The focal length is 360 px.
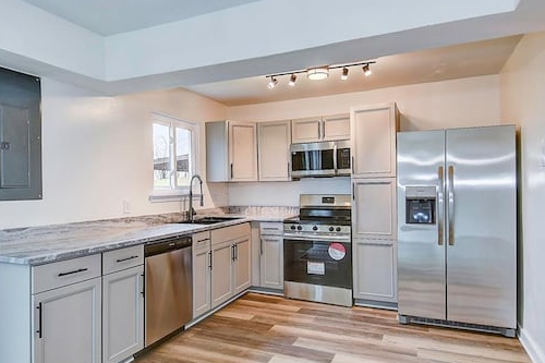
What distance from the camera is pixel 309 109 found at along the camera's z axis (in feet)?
15.9

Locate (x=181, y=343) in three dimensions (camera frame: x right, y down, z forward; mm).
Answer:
(-768, 1366, 3038)

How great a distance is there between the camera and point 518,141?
3.21 m

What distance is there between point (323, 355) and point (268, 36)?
237cm

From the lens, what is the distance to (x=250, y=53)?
245cm

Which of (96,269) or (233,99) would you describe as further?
(233,99)

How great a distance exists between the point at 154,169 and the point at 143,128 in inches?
18.3

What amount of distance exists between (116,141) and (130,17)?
124 cm

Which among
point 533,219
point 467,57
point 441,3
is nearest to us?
point 441,3

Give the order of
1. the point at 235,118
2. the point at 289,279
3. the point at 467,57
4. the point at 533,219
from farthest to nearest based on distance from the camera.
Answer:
the point at 235,118 → the point at 289,279 → the point at 467,57 → the point at 533,219

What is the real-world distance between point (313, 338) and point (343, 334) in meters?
0.29

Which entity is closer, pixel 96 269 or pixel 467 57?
pixel 96 269

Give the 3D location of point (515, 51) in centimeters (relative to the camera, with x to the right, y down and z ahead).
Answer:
(211, -113, 322)

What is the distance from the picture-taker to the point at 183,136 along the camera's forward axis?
4535 mm

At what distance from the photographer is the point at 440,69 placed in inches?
147

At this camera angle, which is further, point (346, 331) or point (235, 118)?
point (235, 118)

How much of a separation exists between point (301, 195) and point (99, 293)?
2.90 meters

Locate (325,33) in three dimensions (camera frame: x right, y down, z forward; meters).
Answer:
(0.32, -0.91, 2.25)

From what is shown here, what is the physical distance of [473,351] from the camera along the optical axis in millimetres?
2899

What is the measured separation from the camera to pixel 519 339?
10.2ft

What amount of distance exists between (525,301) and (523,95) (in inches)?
66.4

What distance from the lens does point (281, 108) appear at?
5.00 metres

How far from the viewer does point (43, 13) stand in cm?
242
